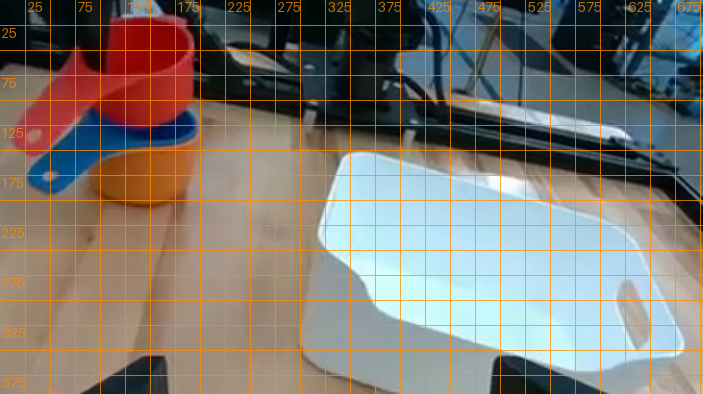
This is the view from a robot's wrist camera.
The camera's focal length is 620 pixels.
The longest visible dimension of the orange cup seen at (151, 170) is 7.4 cm.
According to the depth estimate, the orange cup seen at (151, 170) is 43.9 cm from the camera.
